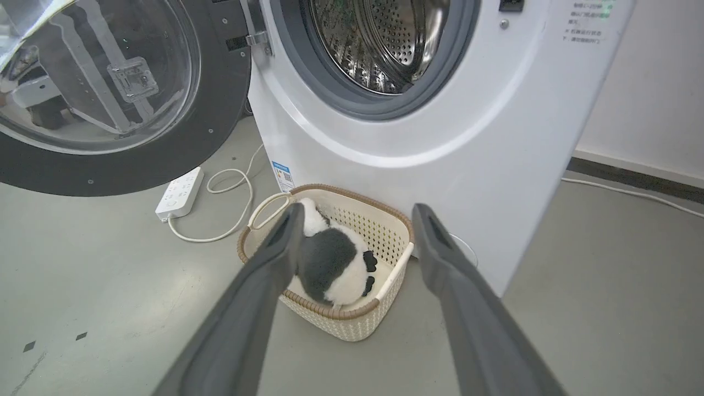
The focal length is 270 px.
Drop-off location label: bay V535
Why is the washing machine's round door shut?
The round door isn't shut; it is swung open to the left.
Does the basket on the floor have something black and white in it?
Yes, a plush-looking item.
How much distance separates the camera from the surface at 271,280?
Relative to the camera, the surface at 271,280 sits at a depth of 8.0 cm.
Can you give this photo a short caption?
Gripper above a laundry basket by a washer
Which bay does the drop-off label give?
The drop-off label gives bay V535.
